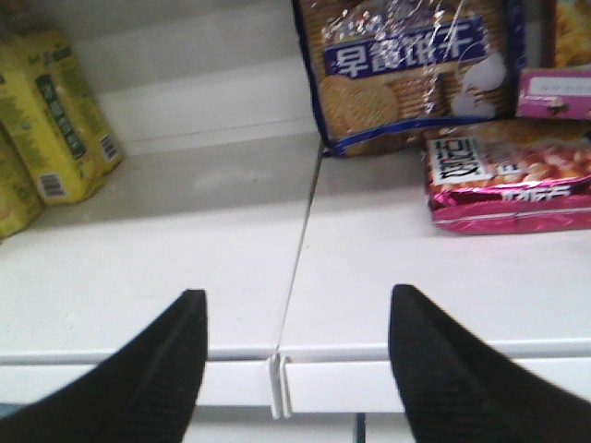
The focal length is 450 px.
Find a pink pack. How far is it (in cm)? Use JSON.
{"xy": [508, 180], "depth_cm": 28.1}
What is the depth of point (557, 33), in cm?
36.5
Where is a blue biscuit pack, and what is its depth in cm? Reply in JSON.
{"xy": [411, 75], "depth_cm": 40.8}
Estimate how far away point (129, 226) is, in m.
0.436
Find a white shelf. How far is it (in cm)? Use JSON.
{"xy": [186, 268], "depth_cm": 35.5}
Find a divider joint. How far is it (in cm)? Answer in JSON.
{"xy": [282, 382], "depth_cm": 25.5}
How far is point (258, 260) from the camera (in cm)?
34.4
